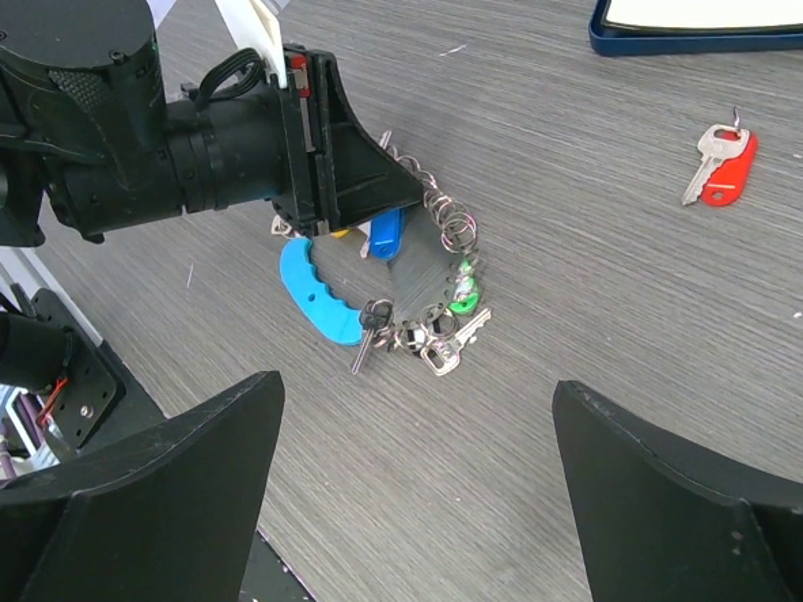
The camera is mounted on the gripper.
Prompt: what's the forward distance to the dark blue tray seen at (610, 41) from the fingertips along the approach axis
Answer in centimetres.
Response: 27.5

Prompt: Am I, at my fingertips, closer than 59 cm to the small red-headed key?
Response: yep

Prompt: If I wanted my jaws lined up with the dark blue tray, how far would I slide sideways? Answer in centimetres. Count left as positive.
Response: -12.1

